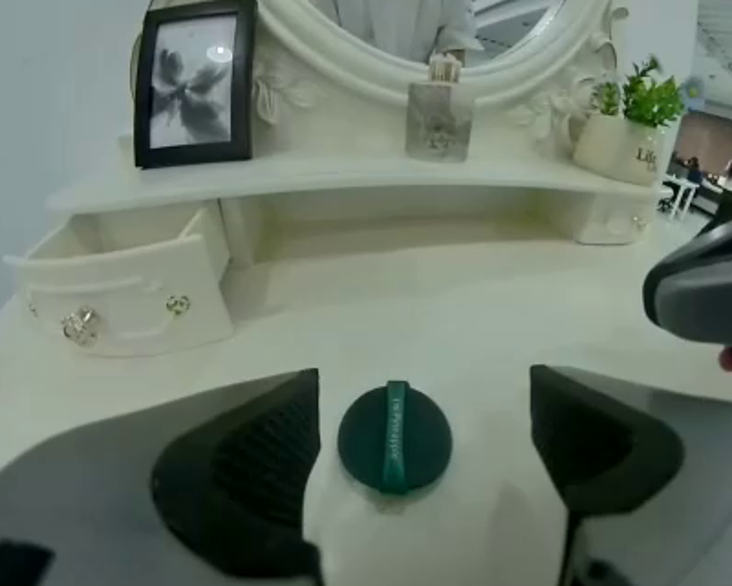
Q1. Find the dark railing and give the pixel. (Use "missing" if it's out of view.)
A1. missing

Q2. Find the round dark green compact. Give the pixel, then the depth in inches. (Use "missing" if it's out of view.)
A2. 392,438, 4.9 inches

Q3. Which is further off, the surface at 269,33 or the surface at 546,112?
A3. surface at 546,112

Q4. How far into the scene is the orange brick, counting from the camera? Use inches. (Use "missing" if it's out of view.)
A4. missing

